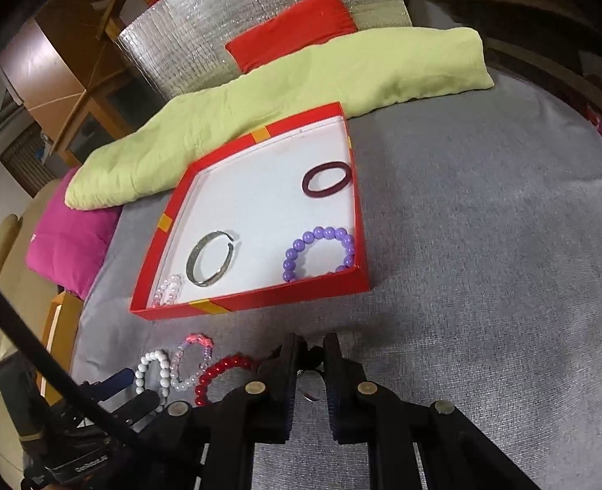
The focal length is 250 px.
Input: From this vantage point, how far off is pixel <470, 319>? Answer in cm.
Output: 12.2
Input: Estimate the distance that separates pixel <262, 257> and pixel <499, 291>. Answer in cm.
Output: 19.0
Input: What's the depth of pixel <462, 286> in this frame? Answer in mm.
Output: 137
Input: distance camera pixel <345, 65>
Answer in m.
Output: 0.304
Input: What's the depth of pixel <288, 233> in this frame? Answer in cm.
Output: 22.4
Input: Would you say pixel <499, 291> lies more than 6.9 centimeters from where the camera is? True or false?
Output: true
